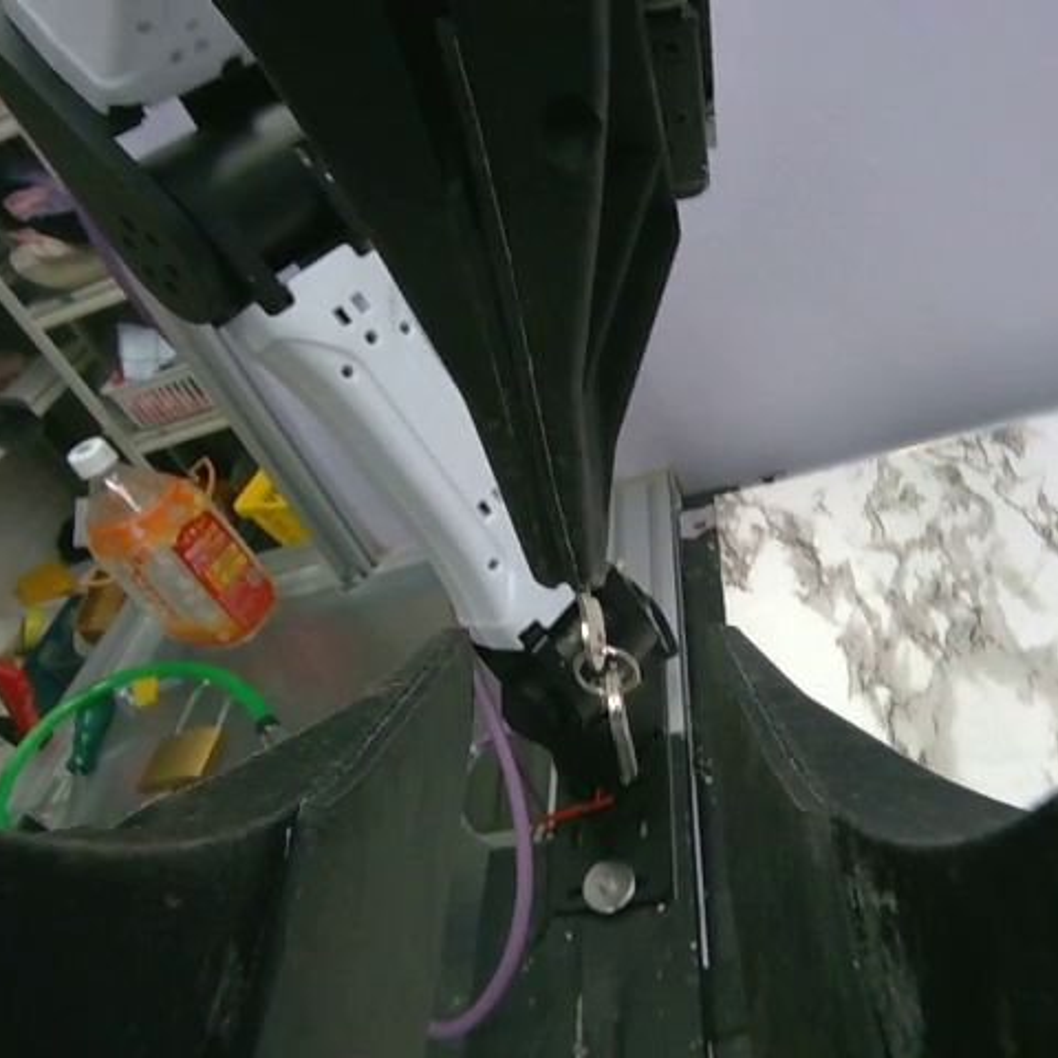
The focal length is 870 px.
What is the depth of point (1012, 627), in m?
0.520
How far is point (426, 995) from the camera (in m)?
0.106
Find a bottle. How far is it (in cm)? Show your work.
Pixel: (159, 534)
Edges: (74, 447), (253, 633)
Size in the image = sqrt((253 - 74)**2 + (633 - 447)**2) = 258 px
Actual size ~ 20.6 cm
Distance from the camera = focal length * actual size / size in the image = 870 * 20.6 / 258 = 69.5 cm
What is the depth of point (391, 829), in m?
0.092
